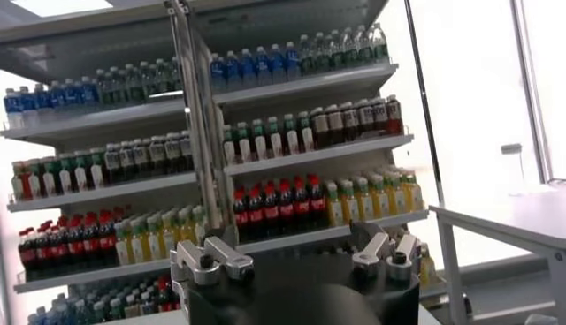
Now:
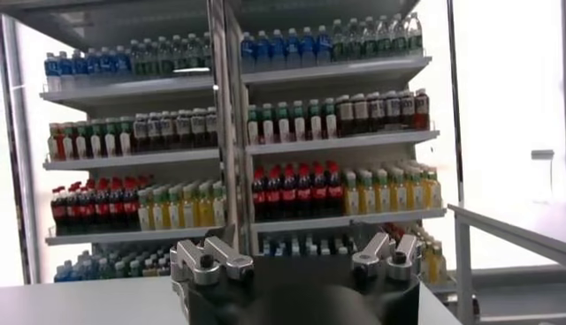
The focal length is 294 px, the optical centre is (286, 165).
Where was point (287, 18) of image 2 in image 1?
[255, 36]
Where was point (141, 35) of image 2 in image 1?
[107, 64]
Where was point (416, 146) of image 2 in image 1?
[393, 151]
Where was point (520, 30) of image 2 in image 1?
[475, 34]
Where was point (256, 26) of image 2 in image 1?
[225, 47]
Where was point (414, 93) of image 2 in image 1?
[385, 99]
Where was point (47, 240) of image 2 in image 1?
[16, 288]
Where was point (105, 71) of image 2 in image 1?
[71, 103]
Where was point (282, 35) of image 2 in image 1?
[251, 54]
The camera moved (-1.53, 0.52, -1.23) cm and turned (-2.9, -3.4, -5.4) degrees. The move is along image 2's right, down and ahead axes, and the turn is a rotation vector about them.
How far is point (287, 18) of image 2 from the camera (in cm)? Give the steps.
Match in image 1: (255, 36)
Lens distortion: small
Without the rotation = (255, 36) rotated by (2.9, 3.4, 5.4) degrees = (285, 17)
Shift in x = 285 - 287 = -2 px, too small to triangulate
Depth ≈ 159.7 cm
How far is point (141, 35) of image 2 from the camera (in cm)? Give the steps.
Match in image 1: (107, 64)
Lens distortion: small
Without the rotation = (107, 64) rotated by (2.9, 3.4, 5.4) degrees = (138, 35)
Shift in x = 138 - 141 = -3 px, too small to triangulate
Depth ≈ 163.4 cm
